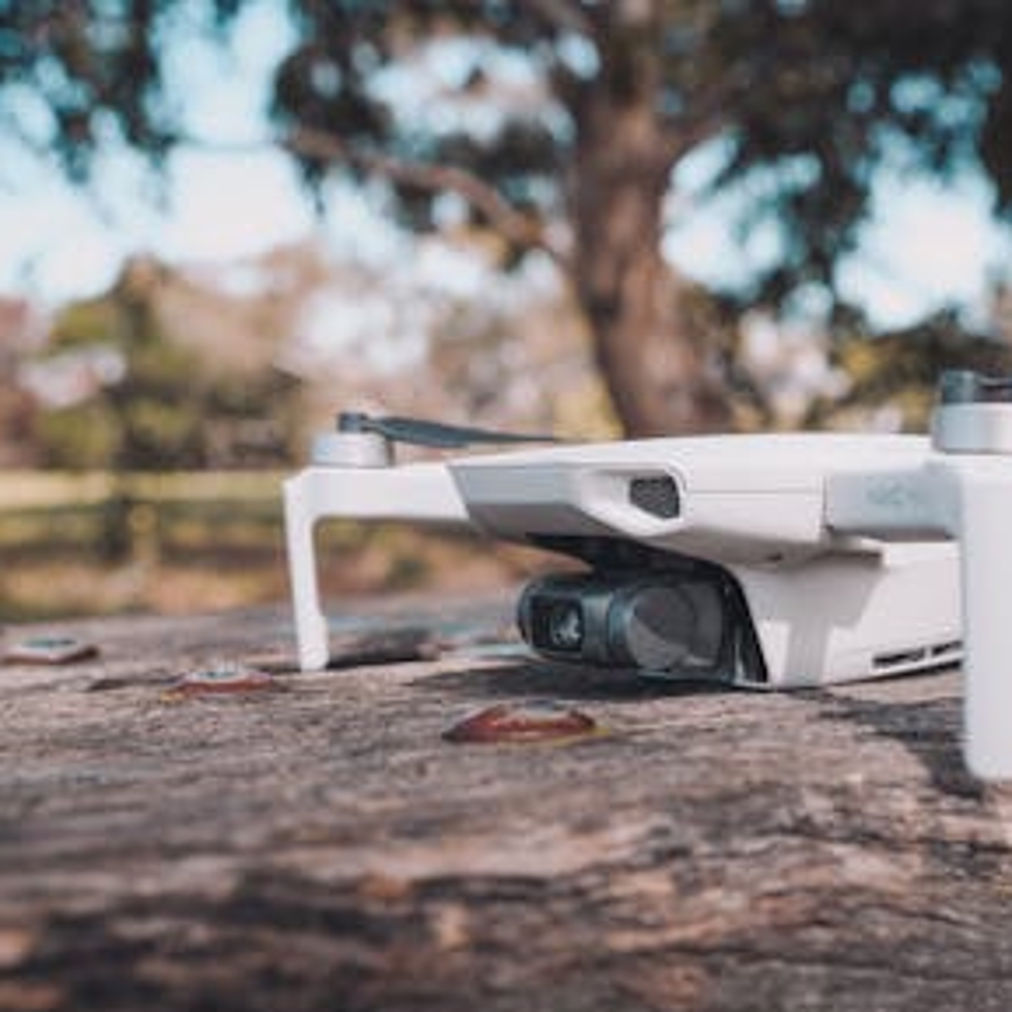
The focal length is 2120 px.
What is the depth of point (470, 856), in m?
0.29
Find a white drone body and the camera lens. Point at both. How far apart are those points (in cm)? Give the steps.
White drone body: at (842, 565), depth ≈ 38.4 cm
Camera lens: at (628, 621), depth ≈ 37.7 cm
Difference across the image ≈ 4.0 cm
Depth difference = 38.4 - 37.7 = 0.7 cm
Total distance = √(difference across the image² + depth difference²) = √(4.0² + 0.7²) = 4.1 cm
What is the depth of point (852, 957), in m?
0.32
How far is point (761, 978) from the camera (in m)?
0.31
